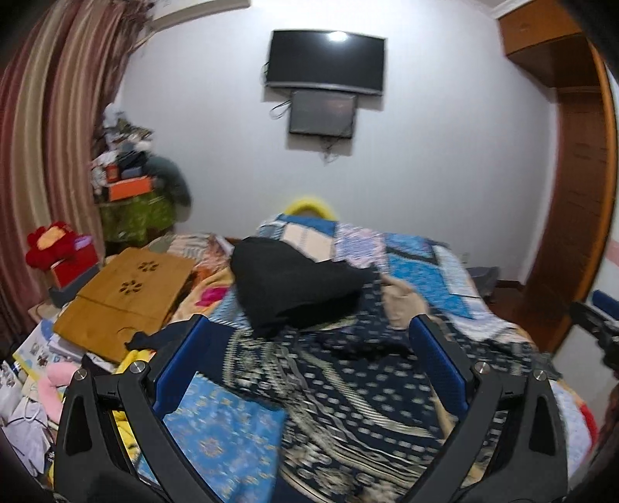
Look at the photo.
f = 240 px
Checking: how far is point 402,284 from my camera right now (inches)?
18.8

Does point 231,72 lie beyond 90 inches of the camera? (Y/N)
N

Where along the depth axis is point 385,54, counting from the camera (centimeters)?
104.7

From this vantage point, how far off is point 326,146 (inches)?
53.7

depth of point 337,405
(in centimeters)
26.1

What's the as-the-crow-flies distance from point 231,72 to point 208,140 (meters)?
0.495

